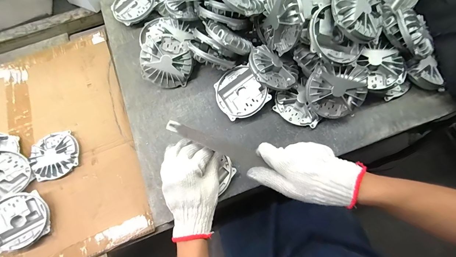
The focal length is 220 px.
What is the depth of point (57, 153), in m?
0.513
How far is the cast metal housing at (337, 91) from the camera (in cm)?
42.8
